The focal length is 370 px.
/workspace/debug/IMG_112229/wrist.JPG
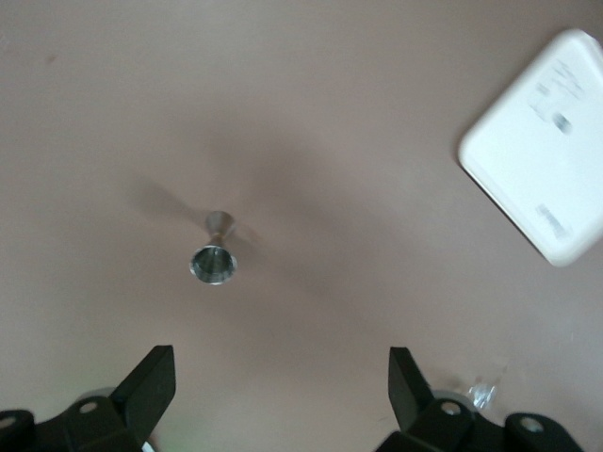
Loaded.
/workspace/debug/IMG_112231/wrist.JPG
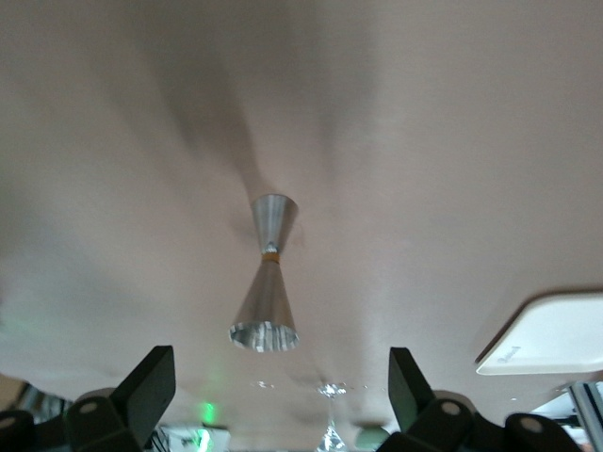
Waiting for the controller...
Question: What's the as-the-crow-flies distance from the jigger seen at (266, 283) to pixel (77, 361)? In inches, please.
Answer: 23.5 inches.

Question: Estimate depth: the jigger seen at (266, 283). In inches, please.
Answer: 10.2 inches.

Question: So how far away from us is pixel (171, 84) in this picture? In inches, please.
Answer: 8.8 inches.

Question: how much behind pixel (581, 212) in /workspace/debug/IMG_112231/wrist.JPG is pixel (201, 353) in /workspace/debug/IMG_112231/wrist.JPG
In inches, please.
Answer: 12.1 inches.

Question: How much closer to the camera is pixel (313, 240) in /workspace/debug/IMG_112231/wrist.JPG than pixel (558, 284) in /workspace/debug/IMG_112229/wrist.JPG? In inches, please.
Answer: 11.5 inches.

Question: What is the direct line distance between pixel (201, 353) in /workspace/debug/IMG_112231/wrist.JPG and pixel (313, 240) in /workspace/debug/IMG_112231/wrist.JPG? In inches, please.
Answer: 15.1 inches.

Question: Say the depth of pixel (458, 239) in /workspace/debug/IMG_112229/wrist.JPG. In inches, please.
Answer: 22.5 inches.

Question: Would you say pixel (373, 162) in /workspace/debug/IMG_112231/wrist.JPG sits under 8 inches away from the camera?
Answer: No.

